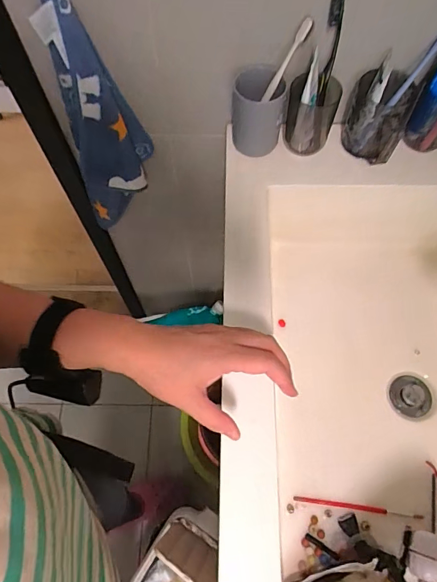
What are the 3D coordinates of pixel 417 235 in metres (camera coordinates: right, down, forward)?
(0.356, -0.100, 0.722)

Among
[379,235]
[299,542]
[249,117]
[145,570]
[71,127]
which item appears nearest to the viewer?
[299,542]

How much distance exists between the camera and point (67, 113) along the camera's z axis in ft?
2.05

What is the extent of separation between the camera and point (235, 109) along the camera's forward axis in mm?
575

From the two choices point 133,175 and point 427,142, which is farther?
point 133,175

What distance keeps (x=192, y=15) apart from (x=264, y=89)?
251mm

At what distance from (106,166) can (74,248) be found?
1069 mm

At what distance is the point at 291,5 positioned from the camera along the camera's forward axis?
28.45 inches

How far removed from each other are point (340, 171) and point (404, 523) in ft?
1.64

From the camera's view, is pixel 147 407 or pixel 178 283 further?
pixel 147 407

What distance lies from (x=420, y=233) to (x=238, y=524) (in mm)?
566

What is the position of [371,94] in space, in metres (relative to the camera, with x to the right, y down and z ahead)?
(0.215, -0.275, 0.565)

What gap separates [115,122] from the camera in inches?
24.43

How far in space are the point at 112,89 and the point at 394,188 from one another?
0.45 meters

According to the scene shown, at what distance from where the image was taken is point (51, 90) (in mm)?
601

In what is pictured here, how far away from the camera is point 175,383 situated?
340 mm

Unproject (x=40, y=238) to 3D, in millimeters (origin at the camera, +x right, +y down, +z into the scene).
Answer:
(-751, -221, 1700)

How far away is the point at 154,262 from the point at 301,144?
0.58m

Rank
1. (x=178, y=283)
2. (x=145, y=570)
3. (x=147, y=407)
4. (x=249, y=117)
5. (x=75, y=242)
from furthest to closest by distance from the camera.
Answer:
(x=75, y=242), (x=147, y=407), (x=178, y=283), (x=145, y=570), (x=249, y=117)

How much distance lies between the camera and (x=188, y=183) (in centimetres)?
85.0

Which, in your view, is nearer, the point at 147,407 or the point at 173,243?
the point at 173,243

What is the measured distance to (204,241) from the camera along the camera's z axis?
101.7cm

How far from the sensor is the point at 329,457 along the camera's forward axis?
576mm
